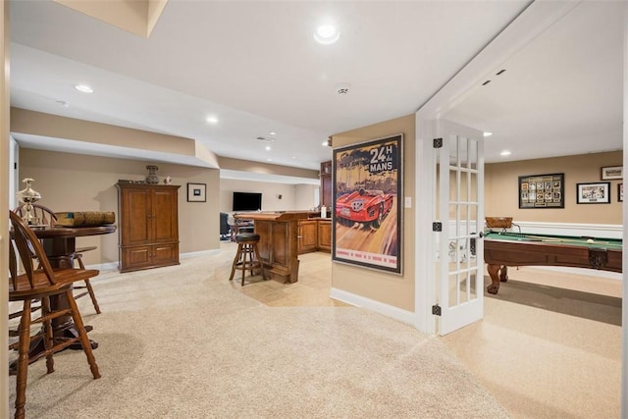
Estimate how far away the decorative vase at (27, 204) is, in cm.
200.6
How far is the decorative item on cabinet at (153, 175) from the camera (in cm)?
494.5
